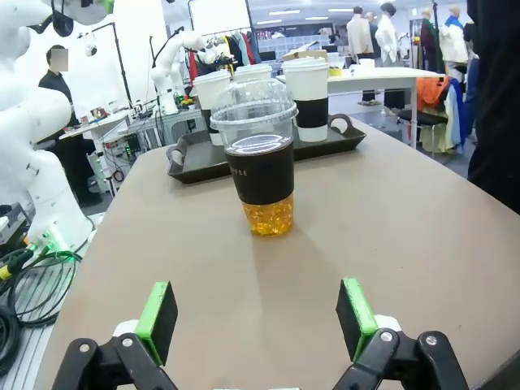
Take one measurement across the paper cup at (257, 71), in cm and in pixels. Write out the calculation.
True size ≈ 8.6 cm
Edges: (234, 73), (272, 71)
Apparent size = sqrt((272 - 234)^2 + (73 - 71)^2) = 38 px
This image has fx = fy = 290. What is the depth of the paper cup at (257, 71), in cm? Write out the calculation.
Depth = focal length * true size / apparent size = 290 * 8.6 / 38 = 65.6 cm
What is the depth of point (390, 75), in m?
1.703
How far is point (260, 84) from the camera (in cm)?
26.9
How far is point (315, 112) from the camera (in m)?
0.569
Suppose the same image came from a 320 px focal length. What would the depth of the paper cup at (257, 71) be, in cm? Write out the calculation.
Depth = focal length * true size / apparent size = 320 * 8.6 / 38 = 72.4 cm
